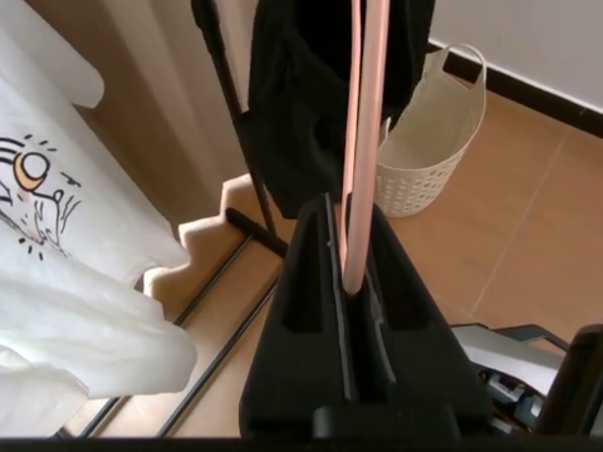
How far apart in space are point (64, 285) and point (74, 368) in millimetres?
99

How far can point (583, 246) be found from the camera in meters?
1.226

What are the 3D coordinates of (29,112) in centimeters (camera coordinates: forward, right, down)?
(48.5, -32.2, -13.5)

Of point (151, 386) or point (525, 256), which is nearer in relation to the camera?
point (151, 386)

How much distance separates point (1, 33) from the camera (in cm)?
46.2

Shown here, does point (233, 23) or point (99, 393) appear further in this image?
point (233, 23)

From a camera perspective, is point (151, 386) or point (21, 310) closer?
point (21, 310)

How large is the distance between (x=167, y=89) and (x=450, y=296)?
92.5 centimetres

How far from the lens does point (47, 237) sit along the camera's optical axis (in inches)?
21.71

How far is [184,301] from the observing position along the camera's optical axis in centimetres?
119.5

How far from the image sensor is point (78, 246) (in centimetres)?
64.0

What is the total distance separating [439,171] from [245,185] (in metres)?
0.610

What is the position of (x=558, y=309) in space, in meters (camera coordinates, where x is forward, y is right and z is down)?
(1.150, 0.736, 0.239)

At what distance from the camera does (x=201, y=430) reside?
105.9 cm

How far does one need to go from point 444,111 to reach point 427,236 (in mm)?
386

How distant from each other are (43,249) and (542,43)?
4.709ft

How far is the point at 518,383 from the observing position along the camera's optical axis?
0.867 meters

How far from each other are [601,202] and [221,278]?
1222 millimetres

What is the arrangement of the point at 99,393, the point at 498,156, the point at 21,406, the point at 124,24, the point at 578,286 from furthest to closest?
the point at 498,156, the point at 578,286, the point at 124,24, the point at 99,393, the point at 21,406

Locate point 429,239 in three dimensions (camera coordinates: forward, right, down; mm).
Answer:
(1274, 399, 40)

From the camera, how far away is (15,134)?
484 millimetres

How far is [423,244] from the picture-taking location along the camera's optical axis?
49.93 inches

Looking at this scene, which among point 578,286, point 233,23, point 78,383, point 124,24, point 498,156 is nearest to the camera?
point 78,383
